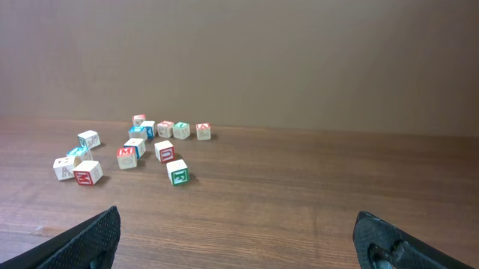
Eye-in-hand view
Prompt: So is the cat cube at <87, 172> left of the fingers, or right of them?
[A] right
[B] left
Response: B

Prompt: How far apart are the jaw tips and the soccer-ball cube at <127, 152>?
[A] 42 centimetres
[B] 26 centimetres
[C] 68 centimetres
Response: A

Prompt: what depth is the football cube at <65, 164> at
[A] 42 centimetres
[B] 21 centimetres
[C] 82 centimetres
[D] 161 centimetres
Response: A

Prompt: does the tool need to go right to center on the football cube at <65, 164>
[A] No
[B] Yes
Response: A

Prompt: How far is the cat cube at <87, 172> beyond where the jaws currently end, along the gripper axis?
[A] 58 centimetres
[B] 27 centimetres
Response: B

